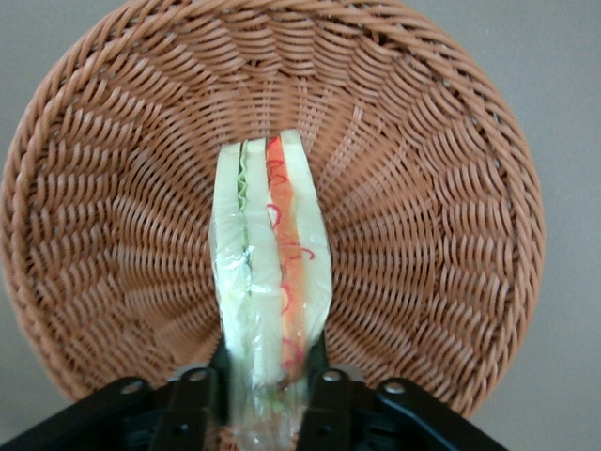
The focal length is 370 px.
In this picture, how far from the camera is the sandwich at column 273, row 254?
0.142 metres.
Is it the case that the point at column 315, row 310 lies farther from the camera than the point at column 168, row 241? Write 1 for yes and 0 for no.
0
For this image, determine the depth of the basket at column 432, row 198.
0.226 metres.
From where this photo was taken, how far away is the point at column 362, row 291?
0.240 metres.
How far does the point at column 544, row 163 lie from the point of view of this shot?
0.229 metres.
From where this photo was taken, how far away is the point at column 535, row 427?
0.270 metres.
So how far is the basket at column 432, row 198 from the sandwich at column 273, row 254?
0.128 metres.
